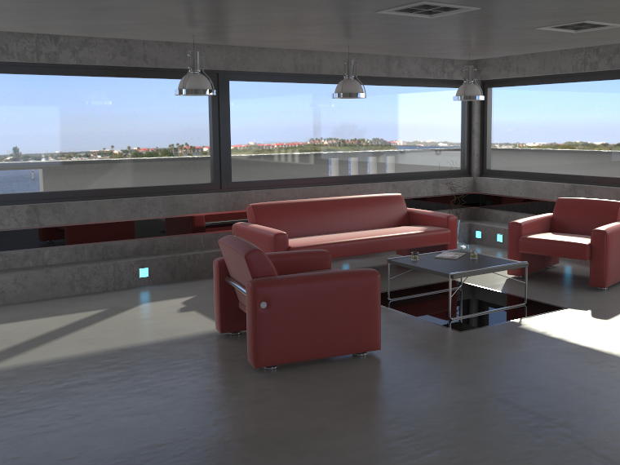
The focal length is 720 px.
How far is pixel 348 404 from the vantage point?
467 centimetres

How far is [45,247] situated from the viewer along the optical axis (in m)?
8.00

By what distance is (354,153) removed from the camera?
33.2 feet

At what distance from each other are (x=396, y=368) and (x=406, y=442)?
1.26 meters

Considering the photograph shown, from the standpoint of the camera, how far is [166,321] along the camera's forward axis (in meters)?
6.75

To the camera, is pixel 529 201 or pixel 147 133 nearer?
pixel 147 133

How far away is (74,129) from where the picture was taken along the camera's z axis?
8.14 m

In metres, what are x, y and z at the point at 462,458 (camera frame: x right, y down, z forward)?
(0.82, 1.21, 3.88)

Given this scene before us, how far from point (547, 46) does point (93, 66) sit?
5.05 m

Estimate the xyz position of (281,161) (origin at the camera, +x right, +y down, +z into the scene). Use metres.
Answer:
(-0.38, -0.93, 9.53)

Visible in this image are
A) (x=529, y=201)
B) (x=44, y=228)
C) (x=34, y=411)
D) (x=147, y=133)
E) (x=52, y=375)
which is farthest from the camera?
(x=529, y=201)

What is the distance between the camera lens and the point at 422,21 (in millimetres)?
5991

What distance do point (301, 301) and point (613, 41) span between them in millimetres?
4608

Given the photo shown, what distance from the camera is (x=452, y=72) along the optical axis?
1069 centimetres

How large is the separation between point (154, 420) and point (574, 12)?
427 centimetres

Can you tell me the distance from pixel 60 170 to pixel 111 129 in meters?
0.72

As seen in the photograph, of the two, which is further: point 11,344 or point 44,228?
point 44,228

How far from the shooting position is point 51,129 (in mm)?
8018

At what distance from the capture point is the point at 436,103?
10.8 metres

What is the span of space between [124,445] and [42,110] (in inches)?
193

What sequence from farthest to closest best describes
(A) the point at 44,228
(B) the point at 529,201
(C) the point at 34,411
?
(B) the point at 529,201 → (A) the point at 44,228 → (C) the point at 34,411

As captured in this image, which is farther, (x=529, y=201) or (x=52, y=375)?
(x=529, y=201)

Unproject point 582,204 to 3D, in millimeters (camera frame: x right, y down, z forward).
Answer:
(3247, -334, 8446)
